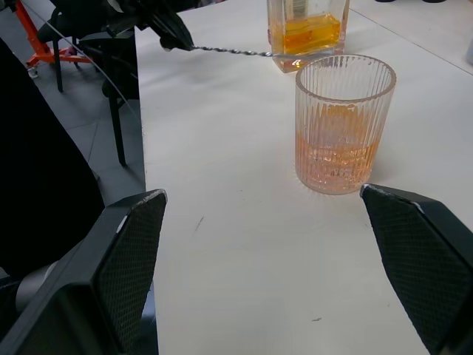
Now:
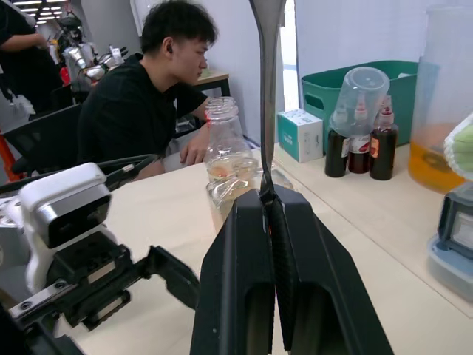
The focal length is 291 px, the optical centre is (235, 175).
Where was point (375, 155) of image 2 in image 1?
out of view
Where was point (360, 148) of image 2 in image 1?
out of view
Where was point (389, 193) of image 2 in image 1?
[441, 12]
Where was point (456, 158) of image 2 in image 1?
out of view
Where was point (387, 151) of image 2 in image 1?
out of view
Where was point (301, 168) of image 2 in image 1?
out of view
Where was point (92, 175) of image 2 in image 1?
out of view
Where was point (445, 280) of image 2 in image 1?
out of view
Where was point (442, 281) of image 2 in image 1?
out of view
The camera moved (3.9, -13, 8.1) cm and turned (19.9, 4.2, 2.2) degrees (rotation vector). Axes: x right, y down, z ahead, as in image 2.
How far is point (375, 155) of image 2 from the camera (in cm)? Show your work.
Match in image 1: out of view, so can't triangulate
Depth ≈ 49.0 cm
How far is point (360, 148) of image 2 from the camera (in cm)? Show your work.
Match in image 1: out of view, so can't triangulate
Depth ≈ 51.0 cm
